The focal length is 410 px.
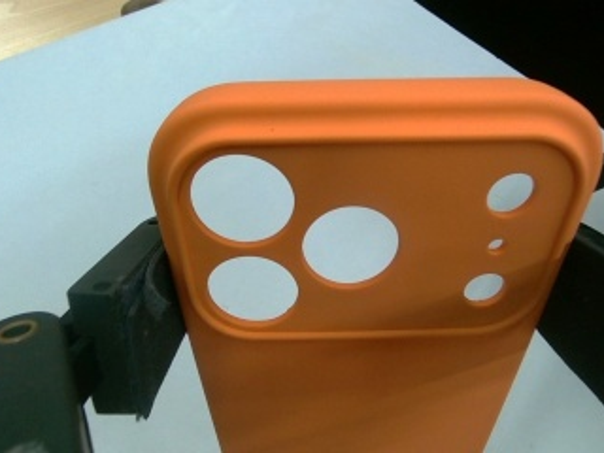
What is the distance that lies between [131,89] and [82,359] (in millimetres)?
296

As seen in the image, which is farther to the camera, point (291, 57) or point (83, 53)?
point (291, 57)

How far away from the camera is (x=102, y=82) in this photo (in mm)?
315

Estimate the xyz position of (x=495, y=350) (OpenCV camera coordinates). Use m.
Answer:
(0.041, 0.026, 0.086)

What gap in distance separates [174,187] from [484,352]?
7.1 cm

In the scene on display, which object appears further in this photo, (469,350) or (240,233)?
(240,233)

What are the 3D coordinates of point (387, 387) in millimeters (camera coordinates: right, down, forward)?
(20, 37, 94)

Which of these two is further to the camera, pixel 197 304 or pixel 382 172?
pixel 197 304

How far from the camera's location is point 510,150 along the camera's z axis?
0.060 meters

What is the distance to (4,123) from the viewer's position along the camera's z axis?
28.0cm

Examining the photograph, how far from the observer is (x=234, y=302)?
0.822 ft

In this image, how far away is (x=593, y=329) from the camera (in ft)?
0.227

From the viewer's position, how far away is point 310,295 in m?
0.077

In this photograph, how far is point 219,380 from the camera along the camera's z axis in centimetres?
9.3

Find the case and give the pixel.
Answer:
(367,274)

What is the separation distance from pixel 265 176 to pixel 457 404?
0.230 meters

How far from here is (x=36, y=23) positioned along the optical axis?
1.180 ft

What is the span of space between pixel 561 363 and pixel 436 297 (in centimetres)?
26.0
